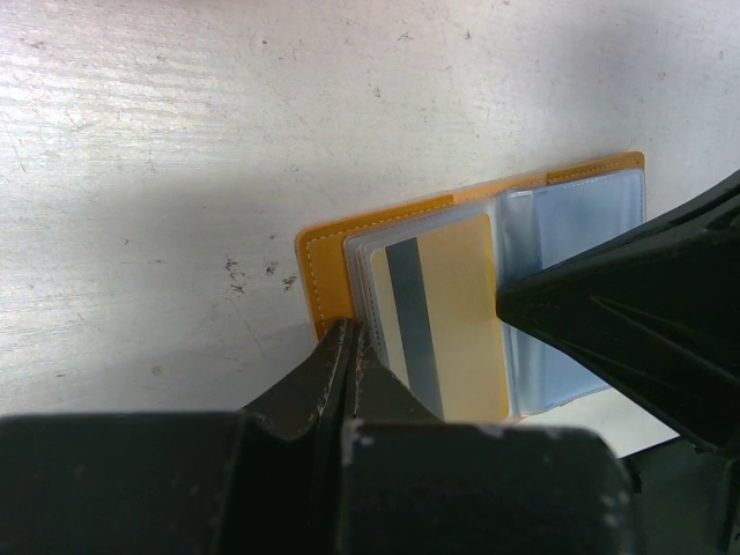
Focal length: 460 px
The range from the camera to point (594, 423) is 22.9 centimeters.
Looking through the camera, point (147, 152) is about 11.9 centimeters away.
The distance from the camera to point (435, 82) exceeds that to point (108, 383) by 2.5 centimeters.
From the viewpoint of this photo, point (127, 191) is 11.9 centimeters away.
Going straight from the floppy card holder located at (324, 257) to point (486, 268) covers 6.0 centimeters.
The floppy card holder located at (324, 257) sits 14.6 centimeters from the camera.
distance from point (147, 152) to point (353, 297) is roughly 7.3 centimeters
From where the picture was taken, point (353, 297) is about 15.1 centimeters away.
